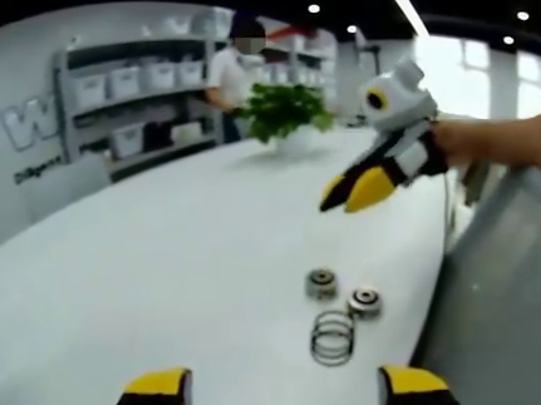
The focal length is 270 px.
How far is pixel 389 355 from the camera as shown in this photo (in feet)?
0.68

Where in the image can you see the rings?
(333, 337)

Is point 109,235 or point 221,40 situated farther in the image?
point 221,40

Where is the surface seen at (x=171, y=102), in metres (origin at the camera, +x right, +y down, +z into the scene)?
(-1.091, -1.152, 2.700)

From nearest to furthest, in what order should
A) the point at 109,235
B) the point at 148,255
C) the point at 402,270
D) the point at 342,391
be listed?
the point at 342,391
the point at 402,270
the point at 148,255
the point at 109,235

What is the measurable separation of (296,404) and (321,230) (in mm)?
314

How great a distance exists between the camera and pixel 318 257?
1.248 ft

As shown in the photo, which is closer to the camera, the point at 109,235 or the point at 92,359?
the point at 92,359

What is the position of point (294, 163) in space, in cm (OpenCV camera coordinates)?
(8.3, -13.8, 93.3)

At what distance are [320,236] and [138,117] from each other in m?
2.68

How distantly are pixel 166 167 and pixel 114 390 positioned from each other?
3.639 feet

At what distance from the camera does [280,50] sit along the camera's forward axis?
3.17 m

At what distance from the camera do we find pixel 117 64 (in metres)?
2.10

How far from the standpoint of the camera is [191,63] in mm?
2211

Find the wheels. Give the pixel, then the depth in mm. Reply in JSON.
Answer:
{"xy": [320, 284], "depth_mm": 294}

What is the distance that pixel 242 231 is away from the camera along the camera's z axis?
482mm

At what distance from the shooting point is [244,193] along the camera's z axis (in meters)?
0.68

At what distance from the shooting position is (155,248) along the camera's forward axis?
1.493 ft

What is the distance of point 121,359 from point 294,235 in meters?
0.33
